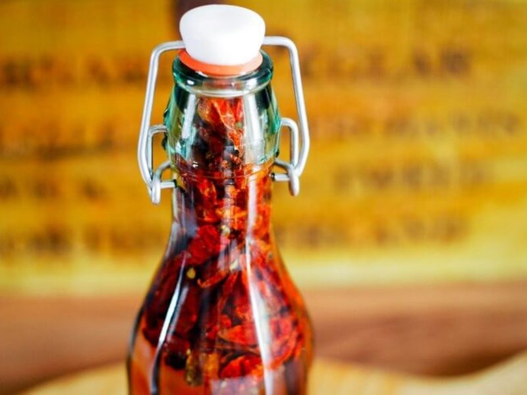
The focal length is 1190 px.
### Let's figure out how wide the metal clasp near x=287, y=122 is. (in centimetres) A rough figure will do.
5 cm, roughly.

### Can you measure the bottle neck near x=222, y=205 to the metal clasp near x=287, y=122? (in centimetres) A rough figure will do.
Just about 3 cm.

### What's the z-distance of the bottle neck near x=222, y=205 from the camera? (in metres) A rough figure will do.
The depth is 0.38 m.

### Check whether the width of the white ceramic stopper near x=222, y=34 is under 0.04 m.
yes

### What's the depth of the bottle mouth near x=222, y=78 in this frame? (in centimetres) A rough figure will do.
The camera is 36 cm from the bottle mouth near x=222, y=78.

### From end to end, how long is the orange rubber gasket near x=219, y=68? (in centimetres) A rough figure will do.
Around 2 cm long.

